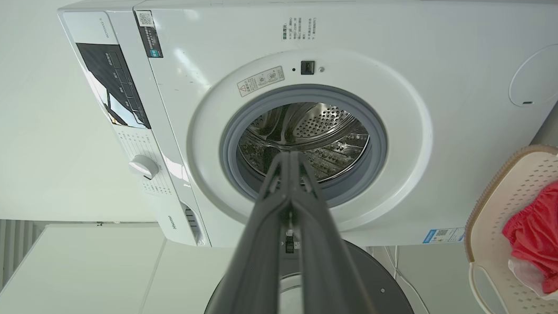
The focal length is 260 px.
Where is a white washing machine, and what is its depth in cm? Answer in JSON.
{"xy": [395, 73], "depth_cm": 42.0}
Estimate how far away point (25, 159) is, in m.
1.285
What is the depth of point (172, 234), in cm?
70.0
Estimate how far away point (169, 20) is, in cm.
36.1
